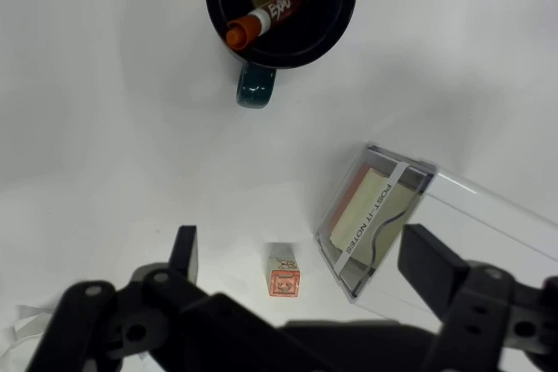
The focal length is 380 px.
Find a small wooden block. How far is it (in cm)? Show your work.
Pixel: (283, 277)
Endpoints: (283, 257), (283, 296)
Apparent span = 296 − 257 = 39 px
Actual span ≈ 4.0 cm
Depth = focal length × actual span / apparent span = 380 × 4.0 / 39 = 39.0 cm
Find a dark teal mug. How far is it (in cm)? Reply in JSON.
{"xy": [256, 88], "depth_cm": 29.0}
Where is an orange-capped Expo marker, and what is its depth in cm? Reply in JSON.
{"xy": [253, 28], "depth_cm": 25.5}
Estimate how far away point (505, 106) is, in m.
0.38
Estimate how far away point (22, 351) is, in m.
0.42
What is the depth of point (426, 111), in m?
0.38
